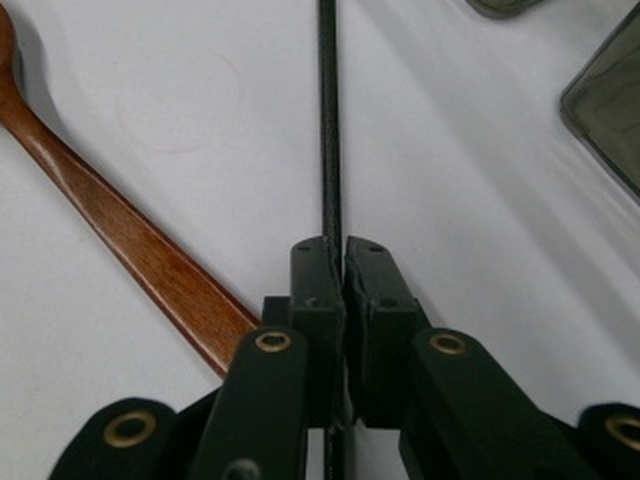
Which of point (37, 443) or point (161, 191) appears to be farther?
point (161, 191)

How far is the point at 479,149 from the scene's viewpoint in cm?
12.7

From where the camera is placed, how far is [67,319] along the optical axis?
10.7 centimetres

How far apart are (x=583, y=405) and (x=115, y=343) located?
0.369ft

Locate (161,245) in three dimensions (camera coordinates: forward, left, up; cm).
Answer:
(10.9, 4.1, -0.1)

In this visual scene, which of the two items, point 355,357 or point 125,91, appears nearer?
point 355,357

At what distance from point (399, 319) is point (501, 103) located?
9.0 centimetres

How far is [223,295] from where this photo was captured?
107 millimetres

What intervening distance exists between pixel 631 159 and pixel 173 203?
4.81 inches

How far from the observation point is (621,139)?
11.7 cm

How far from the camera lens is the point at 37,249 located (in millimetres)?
114

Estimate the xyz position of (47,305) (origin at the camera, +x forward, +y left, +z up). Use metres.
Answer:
(0.109, 0.071, -0.017)

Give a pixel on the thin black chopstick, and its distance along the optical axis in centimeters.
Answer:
[329,121], 12.7 centimeters

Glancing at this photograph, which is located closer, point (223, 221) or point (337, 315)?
point (337, 315)

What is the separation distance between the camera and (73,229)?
0.380 ft

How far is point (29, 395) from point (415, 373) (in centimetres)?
9.4

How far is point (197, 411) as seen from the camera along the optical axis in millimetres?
61

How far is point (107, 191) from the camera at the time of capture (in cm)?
11.3
